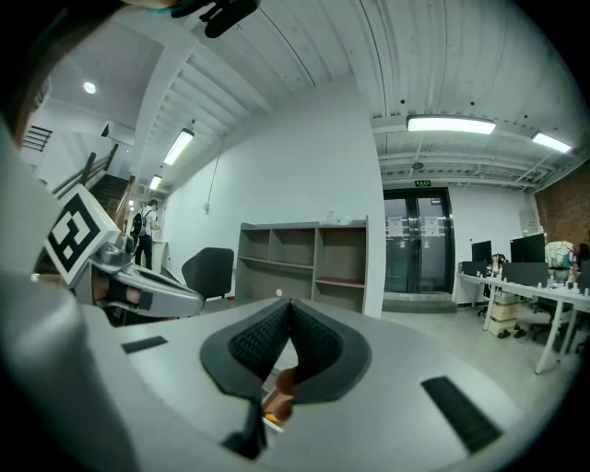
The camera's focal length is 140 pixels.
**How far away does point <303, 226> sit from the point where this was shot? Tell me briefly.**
Looks like 2.5 feet.

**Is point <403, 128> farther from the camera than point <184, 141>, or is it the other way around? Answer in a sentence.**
The more distant is point <184, 141>.

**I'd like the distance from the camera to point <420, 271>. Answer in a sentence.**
The camera is 7.5 feet from point <420, 271>.

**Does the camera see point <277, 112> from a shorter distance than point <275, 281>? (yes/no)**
no

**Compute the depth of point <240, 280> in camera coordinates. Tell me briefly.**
Close to 3.3 feet.

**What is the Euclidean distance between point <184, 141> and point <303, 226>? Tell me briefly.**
~7.0 feet

